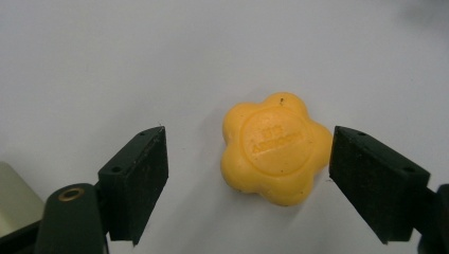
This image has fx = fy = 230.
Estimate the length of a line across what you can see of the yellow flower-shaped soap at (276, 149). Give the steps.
Real size ≈ 6.3 cm
Edges: (275, 202), (278, 93)
Apparent size = √((278 - 275)² + (202 - 93)²) = 109 px
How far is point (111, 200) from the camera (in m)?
0.066
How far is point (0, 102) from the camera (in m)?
0.186
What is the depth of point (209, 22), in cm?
20.2
